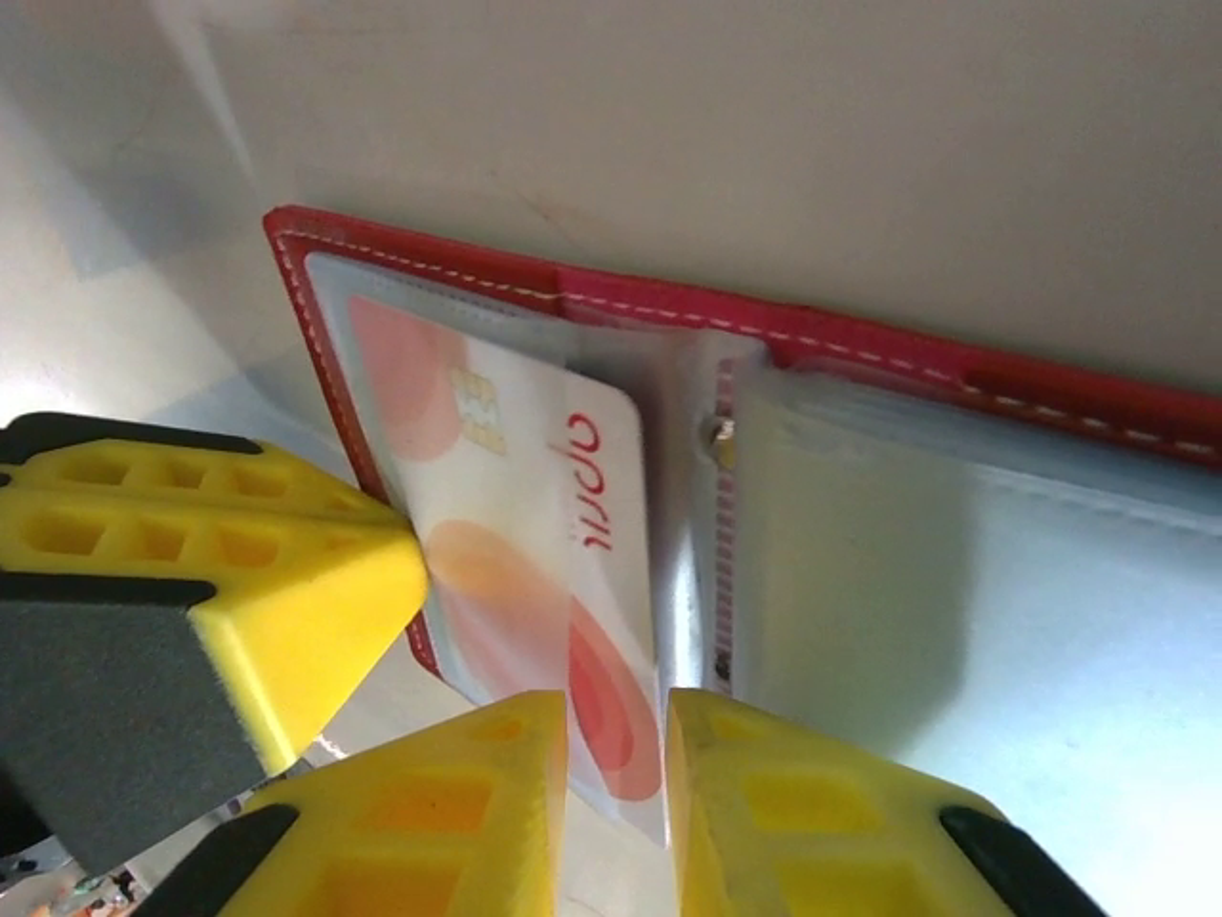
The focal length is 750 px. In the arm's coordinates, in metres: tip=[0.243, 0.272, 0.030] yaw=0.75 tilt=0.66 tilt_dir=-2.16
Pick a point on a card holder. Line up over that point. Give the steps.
Card holder: at (948, 562)
Going straight down, the gripper lands at: (673, 663)
Error right in the image ≈ 0.029 m
Error up in the image ≈ 0.034 m
Image right, in the arm's axes = (cos(yaw), sin(yaw)) = (cos(0.75), sin(0.75)) = (0.732, 0.682)
Image up, in the arm's axes = (-sin(yaw), cos(yaw)) = (-0.682, 0.732)
Move = error right × image right + error up × image up = 0.029 × (0.732, 0.682) + 0.034 × (-0.682, 0.732) = (-0.002, 0.045) m
New position = tip + move = (0.243, 0.272) + (-0.002, 0.045) = (0.241, 0.317) m
Distance to move = √((-0.002)² + 0.045²) = 0.045 m
Lined up before moving (within 0.02 m)? 0.045 ≥ 0.02, so no
